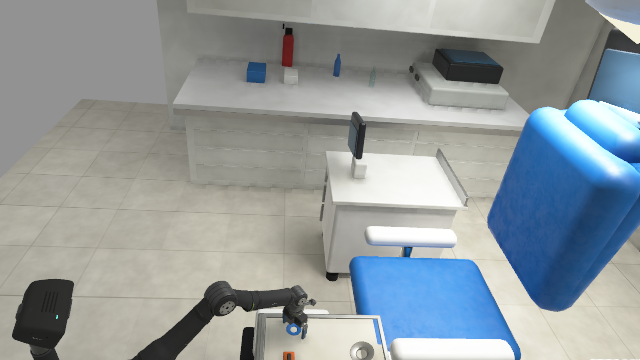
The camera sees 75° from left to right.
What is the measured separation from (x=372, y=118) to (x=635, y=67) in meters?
2.304

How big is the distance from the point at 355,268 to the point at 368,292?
0.629 feet

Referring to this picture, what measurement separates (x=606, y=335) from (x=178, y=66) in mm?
4698

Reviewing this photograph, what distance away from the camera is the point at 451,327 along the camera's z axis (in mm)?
2069

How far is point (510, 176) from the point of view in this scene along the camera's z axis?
2070mm

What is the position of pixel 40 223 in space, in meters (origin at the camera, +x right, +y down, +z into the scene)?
(-2.351, 0.366, 3.544)

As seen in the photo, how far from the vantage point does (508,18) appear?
153.40 inches

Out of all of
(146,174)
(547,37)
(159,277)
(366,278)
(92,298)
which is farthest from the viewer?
(547,37)

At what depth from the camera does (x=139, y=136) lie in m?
4.905

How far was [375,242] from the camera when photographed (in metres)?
2.404

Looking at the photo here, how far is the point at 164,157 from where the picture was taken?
4.584 m

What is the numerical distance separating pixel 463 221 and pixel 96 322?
3248 mm

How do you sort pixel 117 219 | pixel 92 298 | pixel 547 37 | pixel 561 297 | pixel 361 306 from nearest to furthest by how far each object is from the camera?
pixel 561 297
pixel 361 306
pixel 92 298
pixel 117 219
pixel 547 37

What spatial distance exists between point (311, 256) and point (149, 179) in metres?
1.887

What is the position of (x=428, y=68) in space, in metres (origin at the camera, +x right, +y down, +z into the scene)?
(1.170, -1.202, 4.542)

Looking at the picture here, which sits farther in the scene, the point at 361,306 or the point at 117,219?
the point at 117,219

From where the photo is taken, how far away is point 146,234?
356.0 cm

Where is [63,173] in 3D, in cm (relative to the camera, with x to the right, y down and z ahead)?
(-253.2, -6.4, 416.0)

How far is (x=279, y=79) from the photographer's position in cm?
435.6

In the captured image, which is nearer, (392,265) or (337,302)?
(392,265)

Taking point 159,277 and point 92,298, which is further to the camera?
point 159,277

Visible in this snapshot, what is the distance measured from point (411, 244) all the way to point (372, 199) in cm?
54.5

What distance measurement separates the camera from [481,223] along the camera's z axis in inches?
163.70
